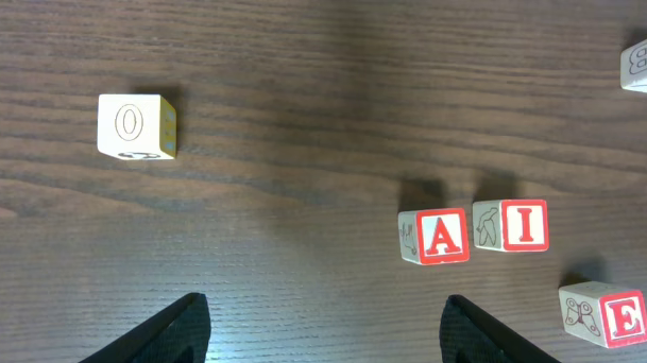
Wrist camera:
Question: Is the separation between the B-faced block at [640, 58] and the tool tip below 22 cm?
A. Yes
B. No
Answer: B.

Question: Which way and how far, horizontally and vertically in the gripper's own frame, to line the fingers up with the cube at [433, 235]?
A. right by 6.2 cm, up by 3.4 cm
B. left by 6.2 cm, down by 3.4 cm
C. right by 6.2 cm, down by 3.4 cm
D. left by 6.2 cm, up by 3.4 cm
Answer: C.

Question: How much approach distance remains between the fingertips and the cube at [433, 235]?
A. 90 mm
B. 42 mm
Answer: A.

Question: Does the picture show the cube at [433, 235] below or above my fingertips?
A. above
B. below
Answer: A.

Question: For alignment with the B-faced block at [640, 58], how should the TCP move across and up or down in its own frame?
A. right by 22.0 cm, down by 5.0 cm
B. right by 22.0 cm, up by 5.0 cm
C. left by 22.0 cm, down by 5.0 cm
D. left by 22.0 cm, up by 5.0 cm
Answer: B.

